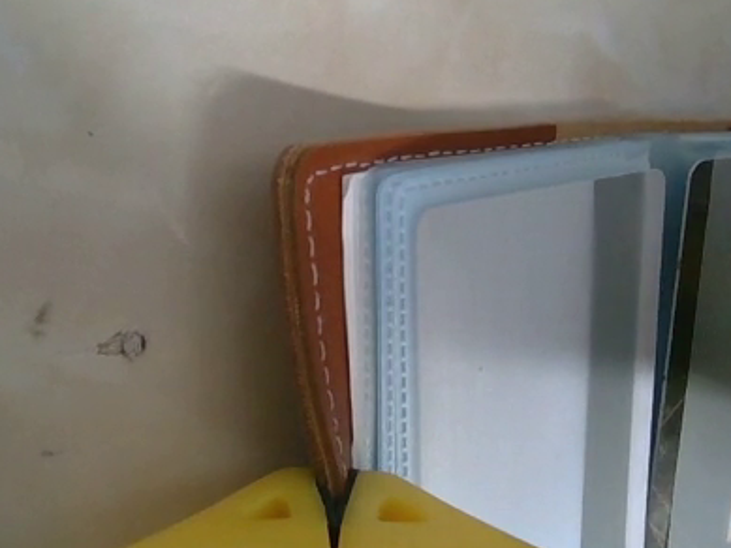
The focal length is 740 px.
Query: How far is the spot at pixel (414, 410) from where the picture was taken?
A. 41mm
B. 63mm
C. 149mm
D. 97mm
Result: D.
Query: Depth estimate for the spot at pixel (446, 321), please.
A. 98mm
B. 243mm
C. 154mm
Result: A.
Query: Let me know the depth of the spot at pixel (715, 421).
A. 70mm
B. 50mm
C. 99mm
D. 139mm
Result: D.
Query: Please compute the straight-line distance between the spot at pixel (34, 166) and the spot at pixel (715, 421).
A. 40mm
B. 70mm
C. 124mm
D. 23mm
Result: C.
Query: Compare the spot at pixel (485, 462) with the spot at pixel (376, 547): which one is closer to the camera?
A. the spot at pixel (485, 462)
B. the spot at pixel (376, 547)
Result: B.
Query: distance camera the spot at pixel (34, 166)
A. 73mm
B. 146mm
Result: A.
